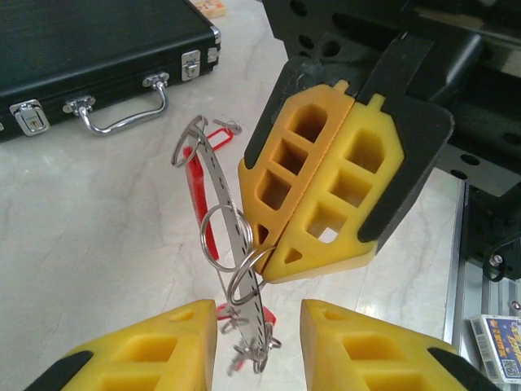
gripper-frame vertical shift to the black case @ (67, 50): Up: 6.4cm.
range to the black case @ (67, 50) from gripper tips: 38.1cm.
